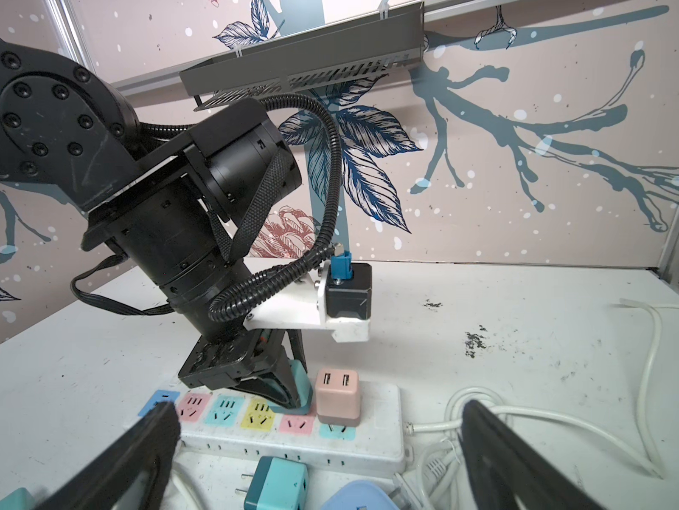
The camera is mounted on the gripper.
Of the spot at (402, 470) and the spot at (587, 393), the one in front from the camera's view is the spot at (402, 470).
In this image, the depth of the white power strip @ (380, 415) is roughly 29 cm.
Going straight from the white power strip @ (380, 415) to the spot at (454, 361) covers 14 cm.
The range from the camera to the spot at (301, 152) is 64 cm.
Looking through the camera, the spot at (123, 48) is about 64 cm away.
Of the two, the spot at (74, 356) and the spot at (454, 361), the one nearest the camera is the spot at (454, 361).
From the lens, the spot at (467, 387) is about 34 cm away.
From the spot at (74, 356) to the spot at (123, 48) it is 65 cm.
